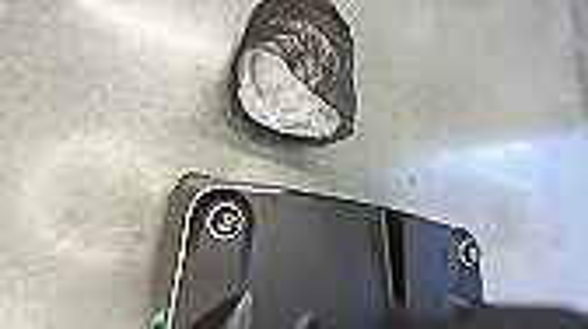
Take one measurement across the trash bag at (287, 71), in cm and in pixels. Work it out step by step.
Actual size ~ 25.5 cm
Edge pixels: (236, 71), (351, 71)
Apparent size = 351 - 236 = 115 px
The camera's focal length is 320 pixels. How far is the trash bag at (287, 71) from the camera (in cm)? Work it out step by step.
Distance from the camera = focal length * actual size / apparent size = 320 * 25.5 / 115 = 71.0 cm
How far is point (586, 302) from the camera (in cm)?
148.3
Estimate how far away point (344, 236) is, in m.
0.626
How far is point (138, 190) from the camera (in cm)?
71.1
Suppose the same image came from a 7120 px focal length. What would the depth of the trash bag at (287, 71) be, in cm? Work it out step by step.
Distance from the camera = focal length * actual size / apparent size = 7120 * 25.5 / 115 = 1578.8 cm
